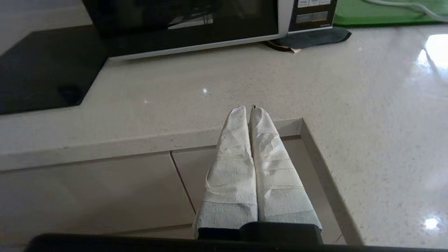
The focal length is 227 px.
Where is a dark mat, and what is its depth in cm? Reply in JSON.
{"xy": [308, 36], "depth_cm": 49.4}
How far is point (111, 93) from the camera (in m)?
0.43
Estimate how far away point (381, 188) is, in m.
0.26
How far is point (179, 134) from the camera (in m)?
0.34
